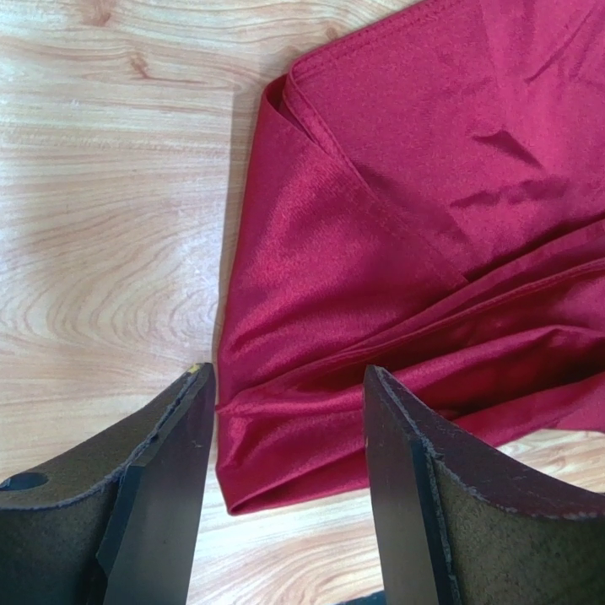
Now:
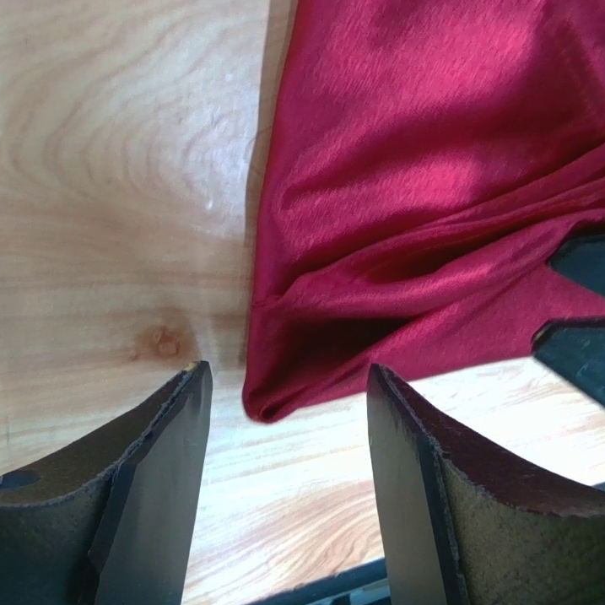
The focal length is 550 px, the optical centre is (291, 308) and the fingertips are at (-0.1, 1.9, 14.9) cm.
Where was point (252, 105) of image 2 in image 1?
[212, 285]
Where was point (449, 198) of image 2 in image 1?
[350, 334]
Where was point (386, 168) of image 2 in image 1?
[306, 318]
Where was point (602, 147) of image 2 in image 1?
[453, 295]
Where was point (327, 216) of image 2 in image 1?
[267, 349]
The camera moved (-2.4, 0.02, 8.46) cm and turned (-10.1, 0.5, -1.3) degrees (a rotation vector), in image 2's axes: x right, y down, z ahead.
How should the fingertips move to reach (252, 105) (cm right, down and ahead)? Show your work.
Same point in image 1: (212, 285)
Lens distortion: small
Corrected for the turn = (212, 285) rotated by (10.1, -0.5, 1.3) degrees = (207, 184)
Parallax in y = 184 - 105 = 79 px
Pixels from centre = 184 - 308 = -124 px
Depth = (focal length * move down - pixels from centre * move ahead) / parallax = (550 * 0.02 - (-124) * 8.46) / 79 = (11 - (-1049.04)) / 79 = 1060.04 / 79 = 13.4 cm
Right of the camera = (x - centre x) * depth / focal length = (252 - 291) * 13.4 / 550 = -1.0 cm
Down from the camera = (y - centre y) * depth / focal length = (105 - 308) * 13.4 / 550 = -4.9 cm
Offset = (right, down, depth) - fingertips = (-1.0, -4.9, 13.4) - (-0.1, 1.9, 14.9) = (-0.9, -6.8, -1.5) cm
Between the fingers? no
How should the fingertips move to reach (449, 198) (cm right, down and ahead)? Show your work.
Same point in image 1: (350, 334)
Lens distortion: small
Corrected for the turn = (350, 334) rotated by (10.1, -0.5, 1.3) degrees = (346, 238)
Parallax in x = 346 - 449 = -103 px
Pixels from centre = 346 - 291 = 55 px
Depth = (focal length * move right - pixels from centre * move ahead) / parallax = (550 * (-2.4) - 55 * 8.46) / (-103) = (-1320 - 465.3) / (-103) = -1785.3 / (-103) = 17.3 cm
Right of the camera = (x - centre x) * depth / focal length = (449 - 291) * 17.3 / 550 = 5.0 cm
Down from the camera = (y - centre y) * depth / focal length = (198 - 308) * 17.3 / 550 = -3.5 cm
Offset = (right, down, depth) - fingertips = (5.0, -3.5, 17.3) - (-0.1, 1.9, 14.9) = (5.1, -5.4, 2.4) cm
Between the fingers? no
